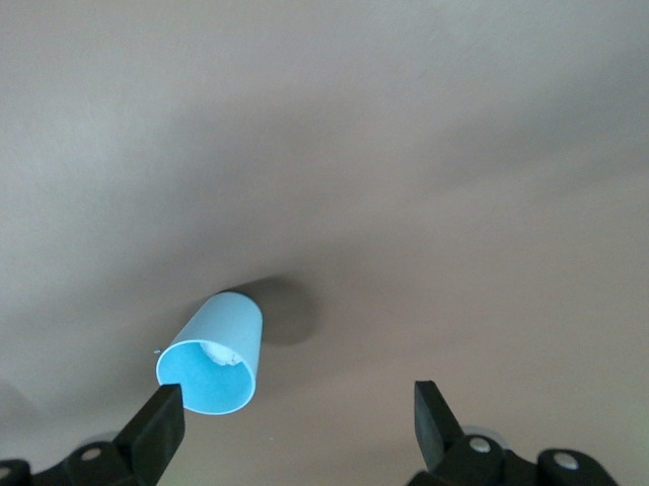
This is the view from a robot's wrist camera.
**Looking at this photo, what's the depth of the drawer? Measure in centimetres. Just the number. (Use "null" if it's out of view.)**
null

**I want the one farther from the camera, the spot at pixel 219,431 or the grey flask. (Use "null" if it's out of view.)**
null

